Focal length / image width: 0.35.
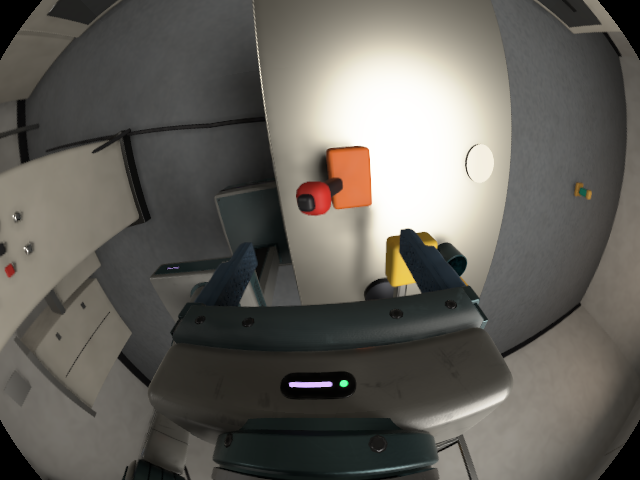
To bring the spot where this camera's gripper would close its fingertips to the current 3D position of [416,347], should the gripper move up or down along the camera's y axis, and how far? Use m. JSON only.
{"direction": "down", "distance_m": 0.025}

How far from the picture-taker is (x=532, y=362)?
234.3 centimetres

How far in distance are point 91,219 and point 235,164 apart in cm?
99.5

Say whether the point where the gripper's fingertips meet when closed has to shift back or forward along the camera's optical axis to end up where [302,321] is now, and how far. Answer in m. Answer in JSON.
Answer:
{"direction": "back", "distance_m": 0.094}

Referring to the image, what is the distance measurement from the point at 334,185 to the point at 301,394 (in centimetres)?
32.8

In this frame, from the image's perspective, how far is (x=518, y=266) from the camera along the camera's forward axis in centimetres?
178.9

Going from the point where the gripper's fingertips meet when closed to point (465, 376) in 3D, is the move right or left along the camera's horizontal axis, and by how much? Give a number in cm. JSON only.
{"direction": "right", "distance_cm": 3.3}

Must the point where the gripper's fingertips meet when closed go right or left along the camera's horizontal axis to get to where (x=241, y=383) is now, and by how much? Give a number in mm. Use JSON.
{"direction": "left", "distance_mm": 26}

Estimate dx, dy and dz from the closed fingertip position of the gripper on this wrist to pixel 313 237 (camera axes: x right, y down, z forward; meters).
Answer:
(-0.021, -0.012, 0.393)

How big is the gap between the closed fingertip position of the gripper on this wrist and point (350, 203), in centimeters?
28.0

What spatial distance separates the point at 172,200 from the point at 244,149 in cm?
65.7

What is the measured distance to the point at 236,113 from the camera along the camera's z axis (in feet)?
3.630

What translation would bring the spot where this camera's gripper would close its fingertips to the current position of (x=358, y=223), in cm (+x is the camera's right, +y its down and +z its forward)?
(9.1, -4.7, 38.2)

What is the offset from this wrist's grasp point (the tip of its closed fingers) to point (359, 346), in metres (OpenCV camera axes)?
(0.007, 0.026, -0.105)

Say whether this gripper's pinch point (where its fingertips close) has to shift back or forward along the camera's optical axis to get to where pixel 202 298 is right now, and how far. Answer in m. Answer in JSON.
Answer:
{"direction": "back", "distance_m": 0.061}

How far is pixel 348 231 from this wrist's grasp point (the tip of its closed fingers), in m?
0.397

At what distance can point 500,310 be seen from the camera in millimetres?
2107

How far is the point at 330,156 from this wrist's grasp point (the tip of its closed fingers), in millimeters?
272

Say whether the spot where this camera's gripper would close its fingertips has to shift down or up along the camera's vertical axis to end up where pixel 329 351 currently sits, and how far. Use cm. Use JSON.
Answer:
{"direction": "down", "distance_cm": 2.7}

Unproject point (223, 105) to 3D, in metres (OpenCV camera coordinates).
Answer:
(-0.581, -0.810, 1.074)
